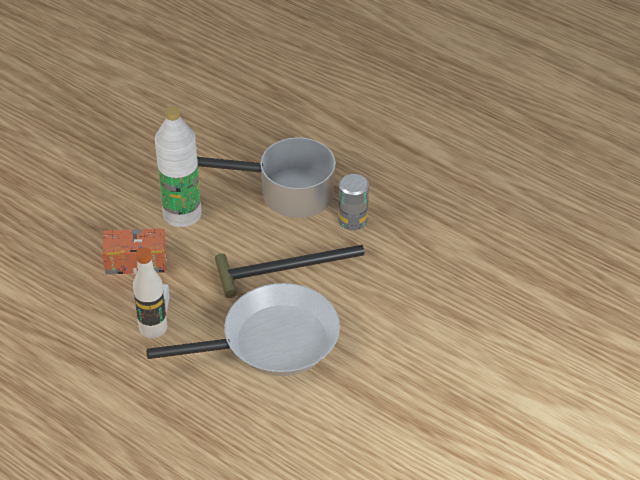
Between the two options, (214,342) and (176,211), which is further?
(176,211)

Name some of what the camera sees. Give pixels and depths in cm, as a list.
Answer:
- can [353, 202]: 306.4 cm
- pot [290, 176]: 324.9 cm

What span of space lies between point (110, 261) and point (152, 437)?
0.45 meters

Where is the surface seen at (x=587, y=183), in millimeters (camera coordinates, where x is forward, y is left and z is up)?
(3244, -626, 132)

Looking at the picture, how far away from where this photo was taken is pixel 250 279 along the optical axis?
3.03 m

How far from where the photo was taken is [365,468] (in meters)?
2.69

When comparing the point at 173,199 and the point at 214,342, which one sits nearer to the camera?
the point at 214,342

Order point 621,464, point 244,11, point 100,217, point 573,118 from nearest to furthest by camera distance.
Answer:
point 621,464 → point 100,217 → point 573,118 → point 244,11

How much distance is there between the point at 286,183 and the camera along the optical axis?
3233mm

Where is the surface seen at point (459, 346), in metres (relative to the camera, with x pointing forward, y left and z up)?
(2.905, -0.292, -0.223)

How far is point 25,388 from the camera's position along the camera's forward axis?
2824 millimetres

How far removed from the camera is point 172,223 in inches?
123.53

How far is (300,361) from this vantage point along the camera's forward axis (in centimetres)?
287.1

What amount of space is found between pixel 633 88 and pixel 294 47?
2.845 feet

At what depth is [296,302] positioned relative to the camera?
2.97 m

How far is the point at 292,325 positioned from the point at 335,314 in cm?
9.9

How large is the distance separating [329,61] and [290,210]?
56.7cm

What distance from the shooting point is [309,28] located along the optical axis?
3640 millimetres
